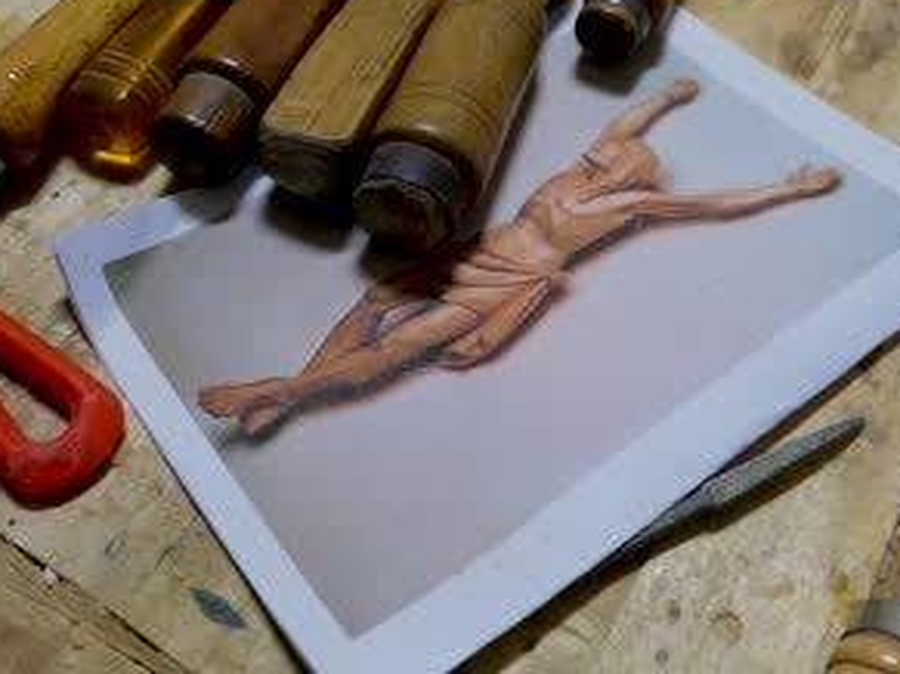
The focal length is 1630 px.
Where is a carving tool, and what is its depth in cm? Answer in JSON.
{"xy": [746, 480], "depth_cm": 43.4}
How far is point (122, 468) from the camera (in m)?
0.443
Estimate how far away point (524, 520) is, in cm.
42.9
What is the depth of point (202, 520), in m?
0.436
